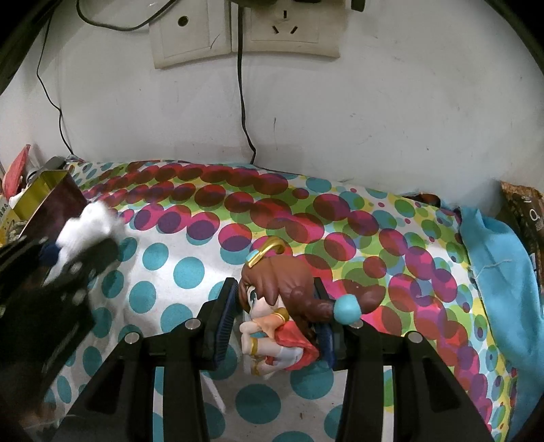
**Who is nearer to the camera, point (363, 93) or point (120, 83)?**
Point (363, 93).

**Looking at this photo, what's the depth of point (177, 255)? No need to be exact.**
13 centimeters.

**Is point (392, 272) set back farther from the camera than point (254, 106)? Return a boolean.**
False

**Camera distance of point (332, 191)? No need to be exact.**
17 centimeters.

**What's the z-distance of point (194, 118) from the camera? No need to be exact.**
16 centimeters.

